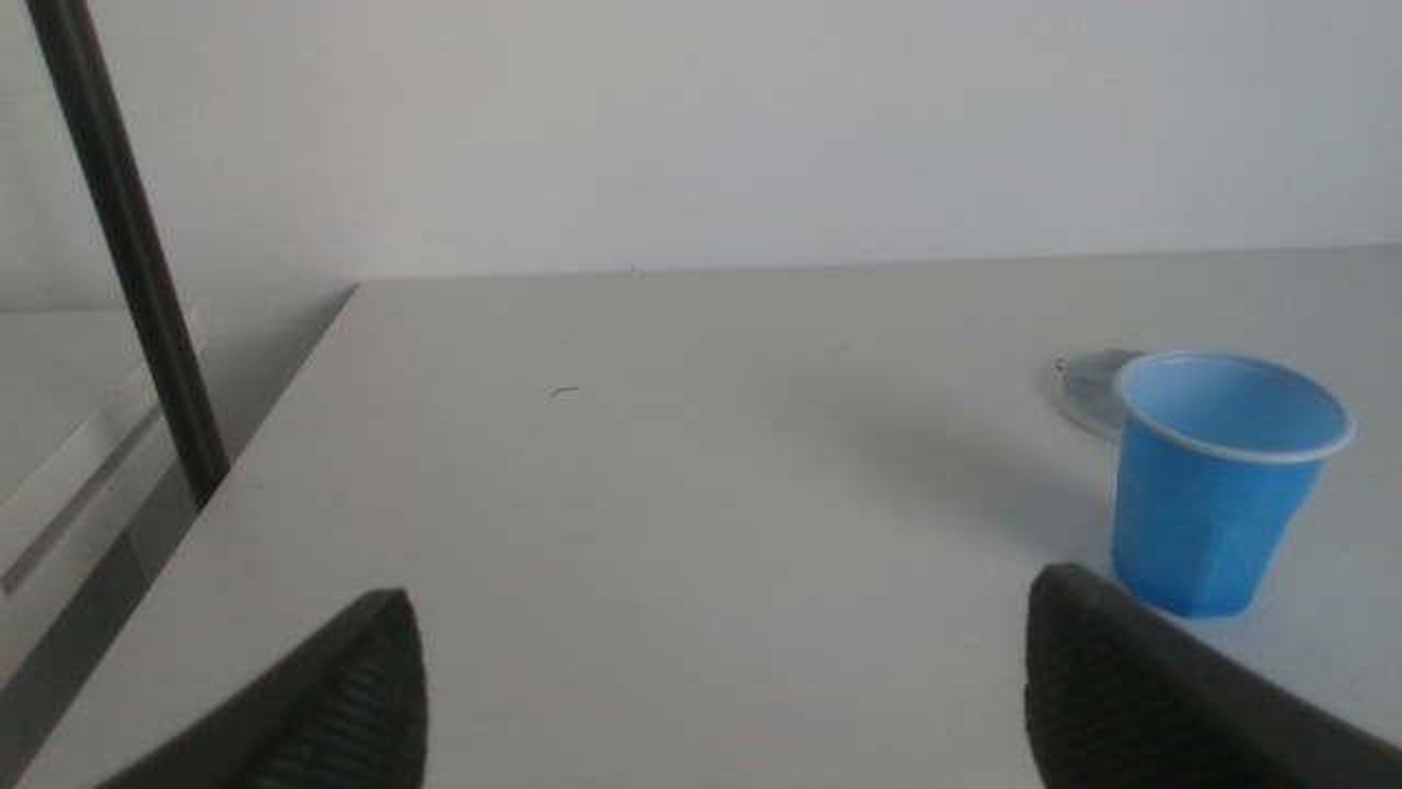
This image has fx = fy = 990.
max dimension of the cup (meters) = 0.09
further back: the cup or the dark upright pole = dark upright pole
